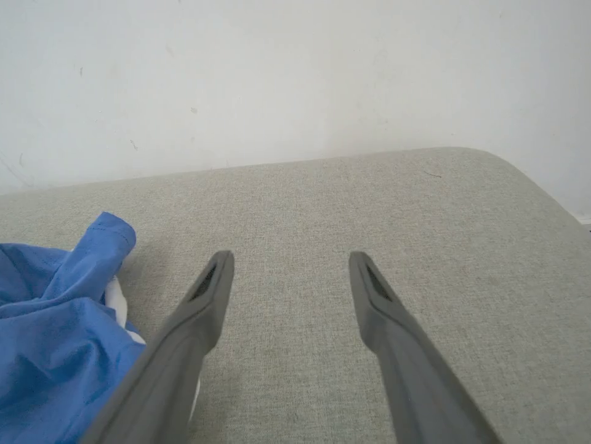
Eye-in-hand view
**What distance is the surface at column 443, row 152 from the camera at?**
~425 mm

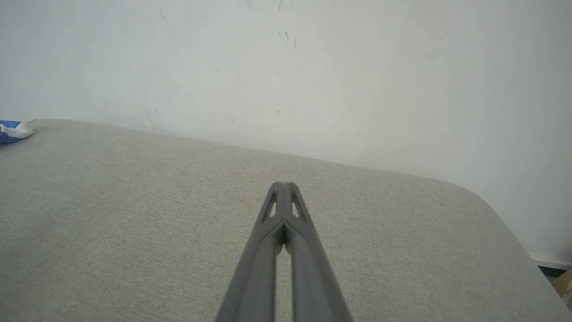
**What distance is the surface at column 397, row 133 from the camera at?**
~505 mm

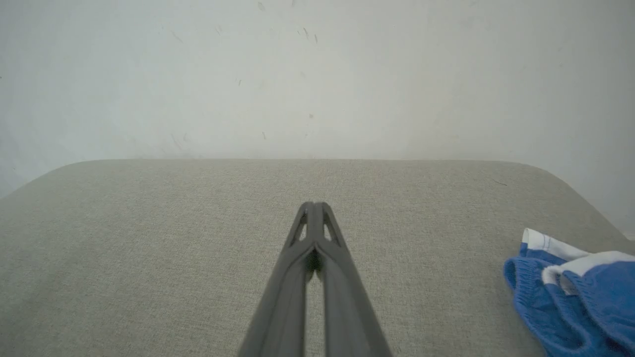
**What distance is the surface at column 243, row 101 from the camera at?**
~565 mm

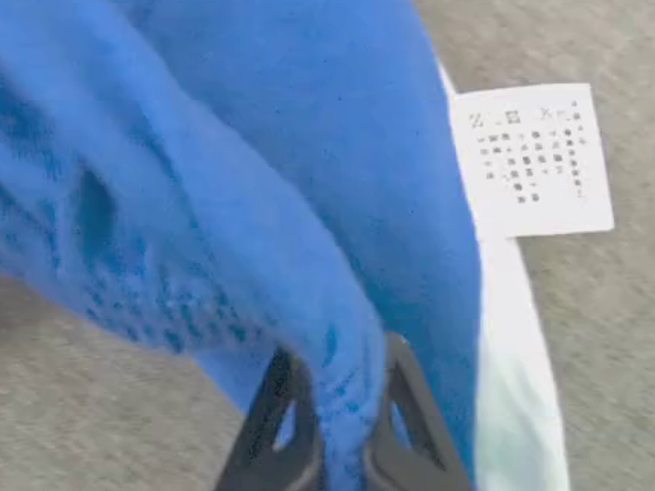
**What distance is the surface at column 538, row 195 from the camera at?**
~156 mm

